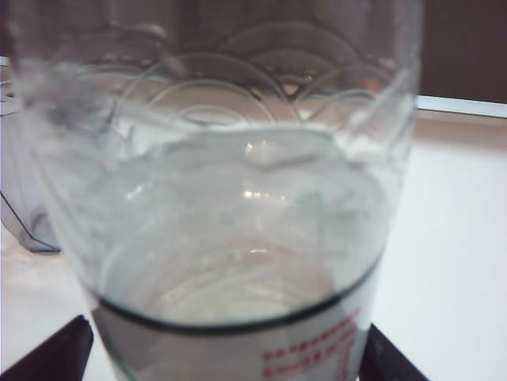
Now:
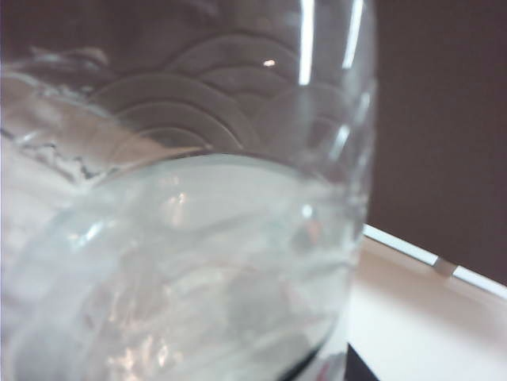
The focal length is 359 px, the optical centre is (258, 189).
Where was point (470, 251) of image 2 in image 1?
out of view
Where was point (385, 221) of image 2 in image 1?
[443, 86]
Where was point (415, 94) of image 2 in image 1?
out of view
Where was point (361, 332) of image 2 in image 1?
[433, 174]
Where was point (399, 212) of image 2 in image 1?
[455, 72]
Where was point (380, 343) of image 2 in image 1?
[455, 178]
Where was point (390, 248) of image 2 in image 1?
[457, 114]
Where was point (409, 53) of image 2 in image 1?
out of view
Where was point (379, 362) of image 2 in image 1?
[456, 190]
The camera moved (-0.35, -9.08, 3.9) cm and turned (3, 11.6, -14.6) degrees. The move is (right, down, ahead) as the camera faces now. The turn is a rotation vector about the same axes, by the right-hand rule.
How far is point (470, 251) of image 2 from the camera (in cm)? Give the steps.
Match in image 1: out of view, so can't triangulate
Depth ≈ 42.7 cm
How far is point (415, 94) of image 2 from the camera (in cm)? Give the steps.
Match in image 1: out of view, so can't triangulate
Depth ≈ 37.7 cm
